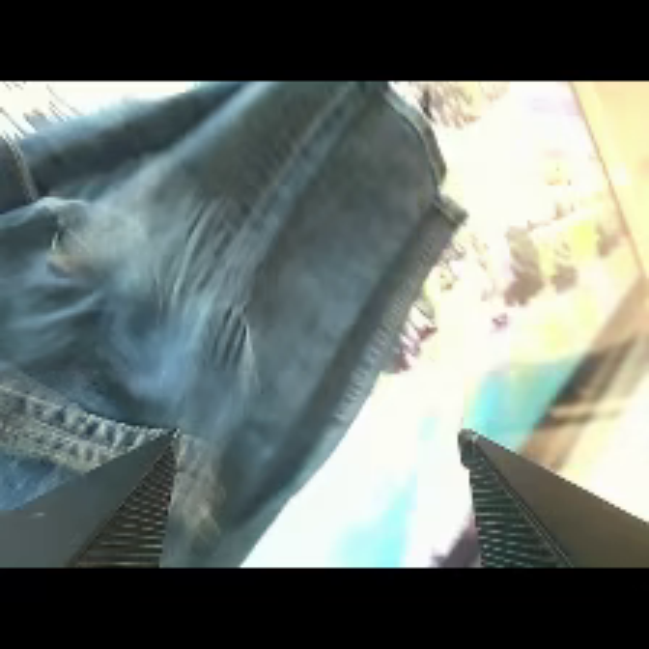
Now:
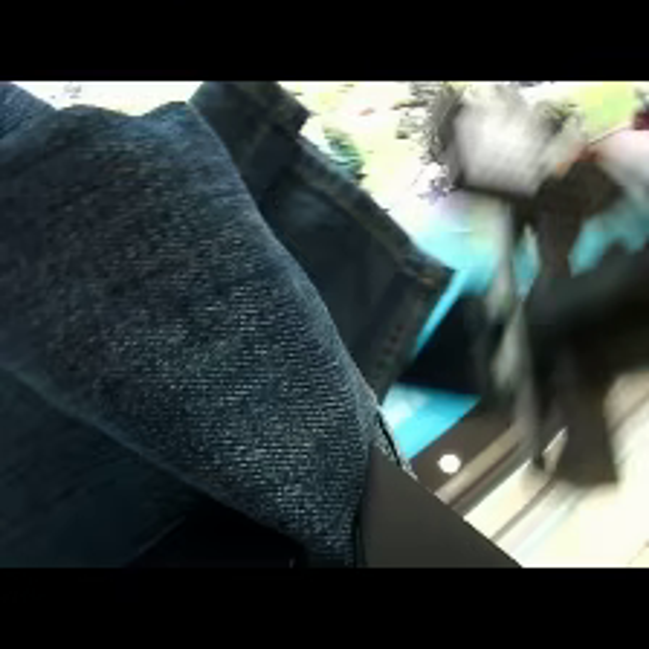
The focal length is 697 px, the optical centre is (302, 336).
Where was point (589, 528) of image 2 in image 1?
out of view
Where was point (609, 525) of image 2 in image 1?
out of view
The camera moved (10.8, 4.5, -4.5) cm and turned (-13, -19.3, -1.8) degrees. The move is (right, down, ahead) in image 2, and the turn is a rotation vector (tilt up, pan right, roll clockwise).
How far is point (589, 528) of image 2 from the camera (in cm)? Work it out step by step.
Match in image 1: out of view, so can't triangulate
Depth by eye: about 52.3 cm
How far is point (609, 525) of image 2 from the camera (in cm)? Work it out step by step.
Match in image 1: out of view, so can't triangulate
Depth by eye: about 53.1 cm
